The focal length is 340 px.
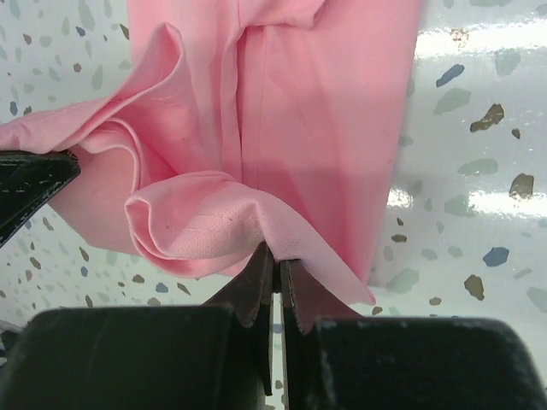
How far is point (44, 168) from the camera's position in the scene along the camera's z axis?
16.0 centimetres

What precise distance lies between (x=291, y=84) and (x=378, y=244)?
0.129m

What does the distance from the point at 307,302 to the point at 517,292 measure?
0.667ft

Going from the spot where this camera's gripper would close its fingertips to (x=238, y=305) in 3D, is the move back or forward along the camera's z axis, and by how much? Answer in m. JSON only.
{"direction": "back", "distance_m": 0.069}

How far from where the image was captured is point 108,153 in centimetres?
16.6

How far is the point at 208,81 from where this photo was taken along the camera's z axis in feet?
0.802

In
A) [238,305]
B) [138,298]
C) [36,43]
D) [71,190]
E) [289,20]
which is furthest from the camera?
[138,298]

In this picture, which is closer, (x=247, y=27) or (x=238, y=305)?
(x=238, y=305)

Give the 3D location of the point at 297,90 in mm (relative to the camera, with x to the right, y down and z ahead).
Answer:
(11, -83, 231)

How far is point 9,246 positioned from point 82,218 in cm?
36.1

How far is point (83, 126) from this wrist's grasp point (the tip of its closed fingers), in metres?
0.103

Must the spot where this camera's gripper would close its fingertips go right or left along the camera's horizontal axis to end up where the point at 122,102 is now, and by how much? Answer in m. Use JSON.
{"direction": "left", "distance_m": 0.069}

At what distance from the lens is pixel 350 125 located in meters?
0.225

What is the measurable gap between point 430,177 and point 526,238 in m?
0.069

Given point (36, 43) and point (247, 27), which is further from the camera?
point (36, 43)

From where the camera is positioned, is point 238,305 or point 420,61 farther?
point 420,61

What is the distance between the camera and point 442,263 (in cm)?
23.0

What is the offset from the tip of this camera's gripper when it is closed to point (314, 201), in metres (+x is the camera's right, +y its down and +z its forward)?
(0.027, -0.025, 0.097)

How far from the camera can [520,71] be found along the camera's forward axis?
0.591 ft

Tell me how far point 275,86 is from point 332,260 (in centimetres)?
14.7

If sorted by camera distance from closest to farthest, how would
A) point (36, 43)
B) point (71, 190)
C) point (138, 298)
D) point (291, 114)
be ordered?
point (71, 190) → point (291, 114) → point (36, 43) → point (138, 298)

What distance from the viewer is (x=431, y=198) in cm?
22.0

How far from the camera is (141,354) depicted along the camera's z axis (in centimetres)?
3.1

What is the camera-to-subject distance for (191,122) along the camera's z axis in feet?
0.568

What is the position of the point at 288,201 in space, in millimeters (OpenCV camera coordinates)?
(6, -7, 253)

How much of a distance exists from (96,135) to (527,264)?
0.257 metres

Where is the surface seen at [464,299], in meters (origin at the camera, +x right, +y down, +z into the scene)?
(0.128, 0.062, 0.232)
